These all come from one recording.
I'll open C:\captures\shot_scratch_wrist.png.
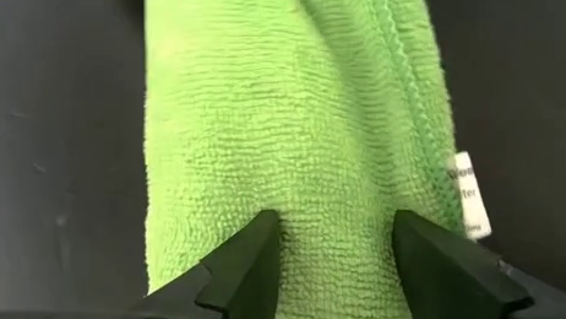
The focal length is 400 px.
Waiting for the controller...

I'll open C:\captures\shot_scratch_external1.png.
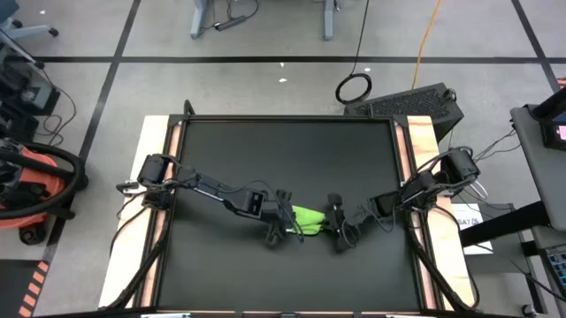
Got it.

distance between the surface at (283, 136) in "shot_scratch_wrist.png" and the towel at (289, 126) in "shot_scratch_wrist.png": 3 mm
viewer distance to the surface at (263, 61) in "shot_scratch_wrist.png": 112 mm
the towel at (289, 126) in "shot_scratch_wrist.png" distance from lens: 108 mm
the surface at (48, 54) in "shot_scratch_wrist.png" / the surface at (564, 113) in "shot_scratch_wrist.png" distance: 194 mm
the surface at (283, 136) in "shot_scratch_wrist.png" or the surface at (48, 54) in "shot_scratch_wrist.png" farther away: the surface at (48, 54) in "shot_scratch_wrist.png"
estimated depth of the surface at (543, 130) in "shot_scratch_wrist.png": 115 mm
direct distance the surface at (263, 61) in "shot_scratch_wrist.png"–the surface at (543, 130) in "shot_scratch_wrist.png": 86 mm
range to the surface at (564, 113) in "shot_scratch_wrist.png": 114 mm
